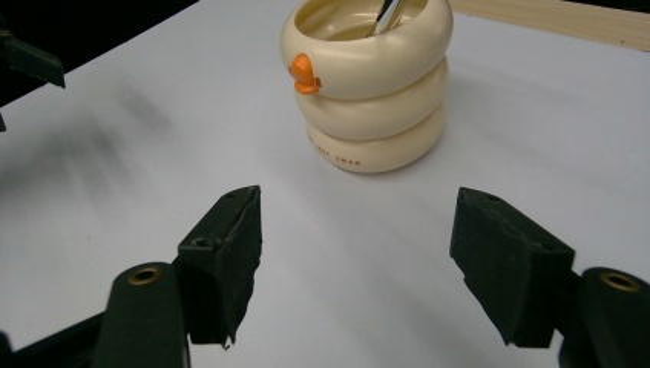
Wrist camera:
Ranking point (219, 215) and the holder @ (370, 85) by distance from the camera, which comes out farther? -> The holder @ (370, 85)
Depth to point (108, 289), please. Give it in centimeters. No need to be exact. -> 23 cm
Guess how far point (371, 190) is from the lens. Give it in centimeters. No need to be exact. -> 23 cm
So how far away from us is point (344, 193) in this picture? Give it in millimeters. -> 235 mm
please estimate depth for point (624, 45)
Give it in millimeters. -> 298 mm
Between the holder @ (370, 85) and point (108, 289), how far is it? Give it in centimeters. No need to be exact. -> 22 cm
